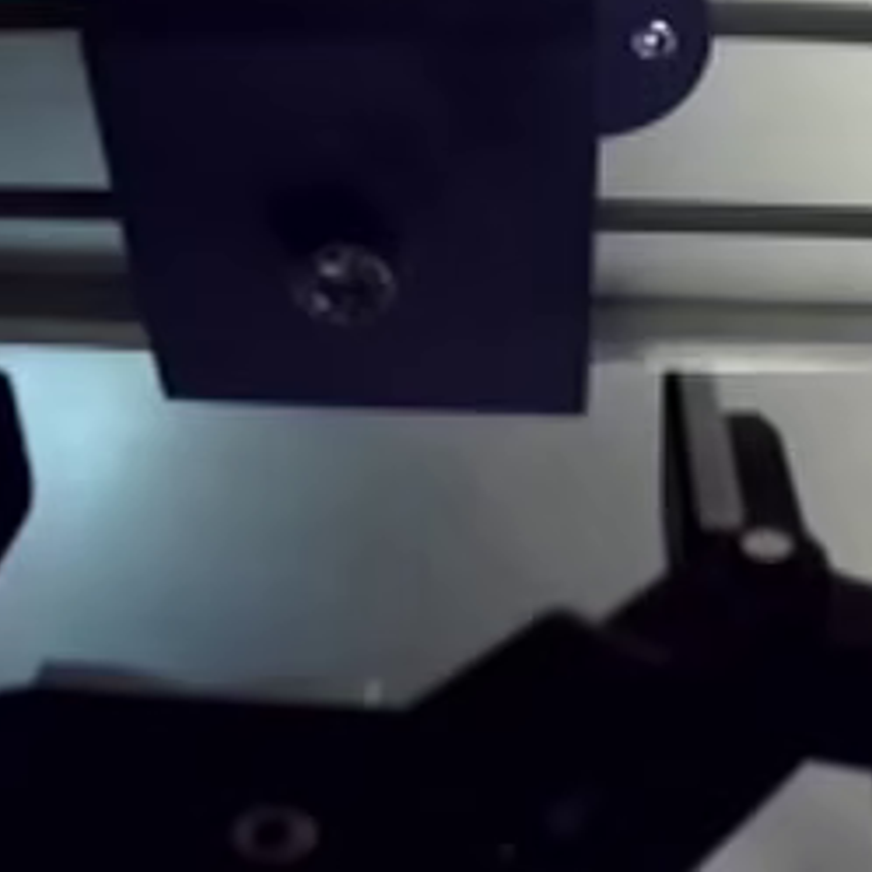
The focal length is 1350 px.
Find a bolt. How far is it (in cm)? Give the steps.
Pixel: (348, 285)
Opposite edges: (292, 283), (397, 283)
Size in pixels = 397 - 292 = 105 px
True size ≈ 1.6 cm
Depth = focal length · true size / size in pixels = 1350 · 1.6 / 105 = 20.6 cm
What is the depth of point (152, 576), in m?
0.362
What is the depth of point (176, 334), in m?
0.217
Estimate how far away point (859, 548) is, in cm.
34.4
